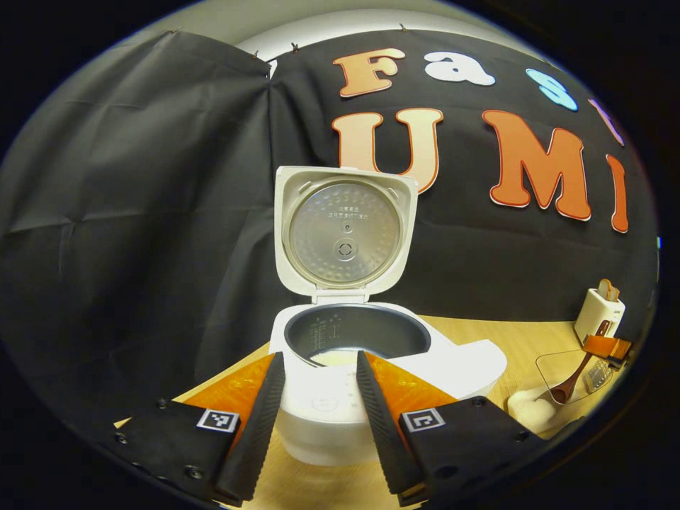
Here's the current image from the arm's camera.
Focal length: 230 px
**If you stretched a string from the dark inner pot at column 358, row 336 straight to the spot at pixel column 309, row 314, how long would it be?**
~112mm

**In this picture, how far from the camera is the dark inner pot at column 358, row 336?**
Its depth is about 392mm.

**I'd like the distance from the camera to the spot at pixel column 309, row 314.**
Its depth is about 350mm.

